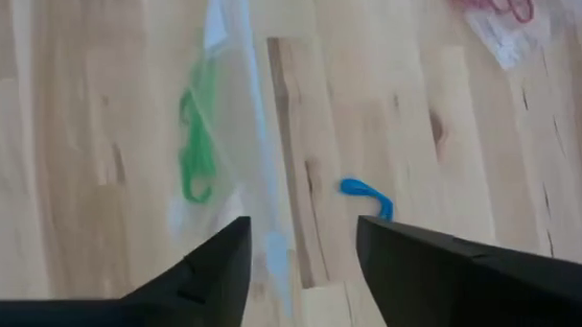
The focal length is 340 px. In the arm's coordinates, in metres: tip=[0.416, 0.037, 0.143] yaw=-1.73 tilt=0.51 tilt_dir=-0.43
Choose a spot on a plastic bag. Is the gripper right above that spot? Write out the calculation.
Plastic bag: at (563, 0)
Going straight down, the gripper lands at: (257, 221)
Gap right in the picture ≈ 0.293 m
Gap up in the picture ≈ 0.209 m
Picture right, in the arm's axes = (cos(yaw), sin(yaw)) = (cos(-1.73), sin(-1.73)) = (-0.159, -0.987)
Picture up, in the arm's axes = (-sin(yaw), cos(yaw)) = (0.987, -0.159)
Move = gap right × picture right + gap up × picture up = 0.293 × (-0.159, -0.987) + 0.209 × (0.987, -0.159) = (0.160, -0.322) m
New position = tip + move = (0.416, 0.037) + (0.160, -0.322) = (0.576, -0.285) m
Distance to move = √(0.160² + (-0.322)²) = 0.360 m
Lined up (within 0.02 m)? 0.360 ≥ 0.02, so no
